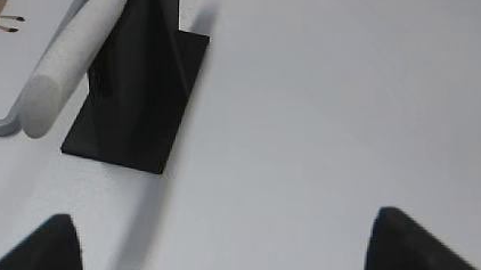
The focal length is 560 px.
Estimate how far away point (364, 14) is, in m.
0.551
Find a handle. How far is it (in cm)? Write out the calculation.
Pixel: (67, 58)
Endpoints: (58, 36), (94, 58)
Span in the image = √((94 − 58)² + (58 − 36)²) = 42 px
True span ≈ 2.0 cm
Distance = focal length × true span ÷ span in the image = 560 × 2.0 ÷ 42 = 26.7 cm
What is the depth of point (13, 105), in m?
0.431
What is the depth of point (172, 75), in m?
0.437
